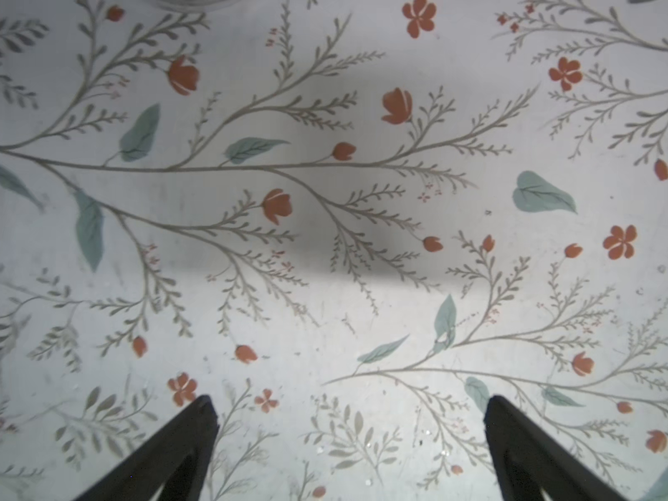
please estimate depth for point (258, 274)
0.146 m
Which is closest to the camera between point (127, 376) and point (512, 178)?
Point (512, 178)
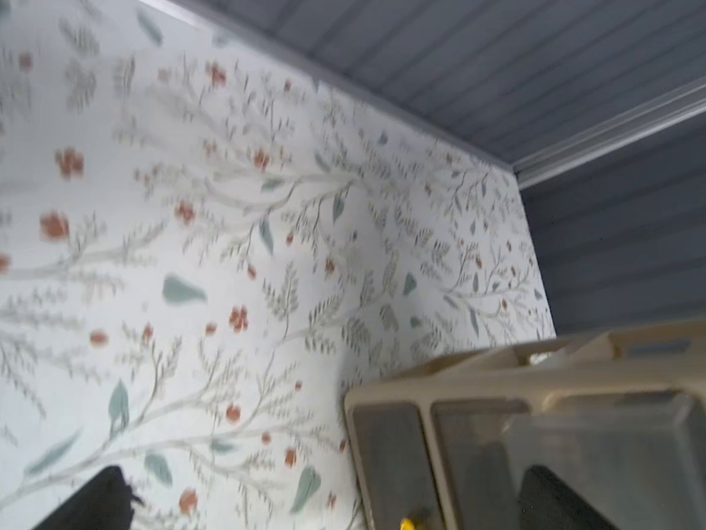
please estimate depth for point (635, 265)
0.702 m
Which is closest to the camera between point (144, 97) and point (545, 149)?
Point (144, 97)
